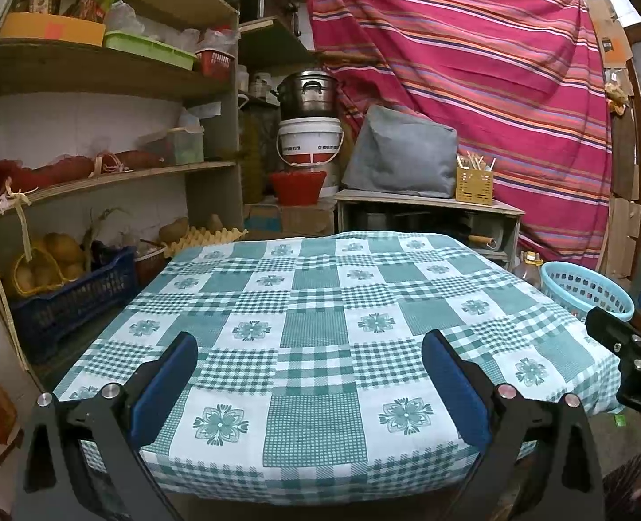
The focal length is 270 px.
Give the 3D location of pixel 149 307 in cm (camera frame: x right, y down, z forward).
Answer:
(-27.4, 7.7, 37.5)

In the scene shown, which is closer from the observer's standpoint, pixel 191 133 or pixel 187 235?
pixel 191 133

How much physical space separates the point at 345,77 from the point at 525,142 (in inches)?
39.62

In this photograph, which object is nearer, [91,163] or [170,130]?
[91,163]

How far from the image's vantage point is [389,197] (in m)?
0.966

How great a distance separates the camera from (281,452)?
173mm

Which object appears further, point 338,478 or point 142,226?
point 142,226

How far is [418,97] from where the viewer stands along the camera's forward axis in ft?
3.713

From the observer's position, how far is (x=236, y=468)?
6.20 inches

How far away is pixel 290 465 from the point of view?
0.534 ft

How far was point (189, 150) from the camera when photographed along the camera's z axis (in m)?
0.748

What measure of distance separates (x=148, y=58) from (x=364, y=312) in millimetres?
733

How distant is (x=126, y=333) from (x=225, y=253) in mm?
336

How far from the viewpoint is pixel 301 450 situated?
0.174m

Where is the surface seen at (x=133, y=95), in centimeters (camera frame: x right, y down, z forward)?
(-61.5, -55.0, 62.9)

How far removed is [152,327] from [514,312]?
52.9 cm

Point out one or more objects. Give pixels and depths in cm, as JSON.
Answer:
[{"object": "table", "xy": [308, 303], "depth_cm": 39.8}, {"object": "white bucket", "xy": [310, 142], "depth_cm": 112.6}]

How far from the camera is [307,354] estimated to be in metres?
0.289
